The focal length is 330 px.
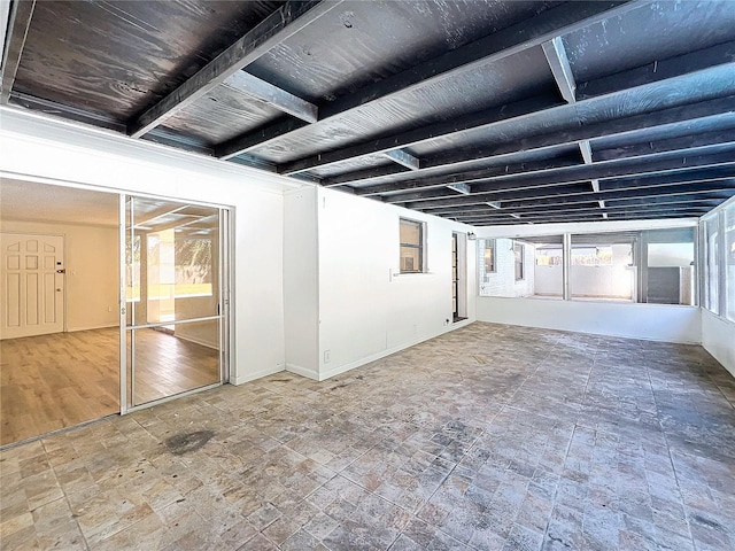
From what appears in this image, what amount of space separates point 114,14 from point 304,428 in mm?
2933

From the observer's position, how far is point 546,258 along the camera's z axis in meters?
11.1

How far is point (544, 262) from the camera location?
36.6 ft

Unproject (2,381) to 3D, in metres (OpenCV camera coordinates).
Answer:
(-4.48, 1.30, 4.03)

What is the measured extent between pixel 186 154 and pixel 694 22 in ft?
11.0

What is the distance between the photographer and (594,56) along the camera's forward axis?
1.66m

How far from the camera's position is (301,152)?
313 cm

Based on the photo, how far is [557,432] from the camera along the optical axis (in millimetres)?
2826

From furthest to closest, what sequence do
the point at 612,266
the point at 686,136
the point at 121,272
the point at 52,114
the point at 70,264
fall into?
the point at 612,266 → the point at 70,264 → the point at 121,272 → the point at 686,136 → the point at 52,114

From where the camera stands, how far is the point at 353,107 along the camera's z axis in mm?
2031

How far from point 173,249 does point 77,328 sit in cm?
558

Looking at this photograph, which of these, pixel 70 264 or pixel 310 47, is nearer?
pixel 310 47

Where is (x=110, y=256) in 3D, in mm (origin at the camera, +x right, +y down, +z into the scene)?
(-6267, -463, 8008)

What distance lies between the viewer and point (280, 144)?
2.93 meters

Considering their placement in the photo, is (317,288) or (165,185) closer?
(165,185)

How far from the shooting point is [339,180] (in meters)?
3.97

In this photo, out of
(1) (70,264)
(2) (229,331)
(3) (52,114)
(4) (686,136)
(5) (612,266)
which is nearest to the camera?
(3) (52,114)

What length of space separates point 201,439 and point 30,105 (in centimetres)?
263

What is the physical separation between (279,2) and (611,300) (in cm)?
901

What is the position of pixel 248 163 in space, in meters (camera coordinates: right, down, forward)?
(-1.21, -1.14, 3.34)

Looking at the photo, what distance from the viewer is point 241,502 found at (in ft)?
6.54

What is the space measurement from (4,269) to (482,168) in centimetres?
894

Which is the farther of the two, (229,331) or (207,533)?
(229,331)
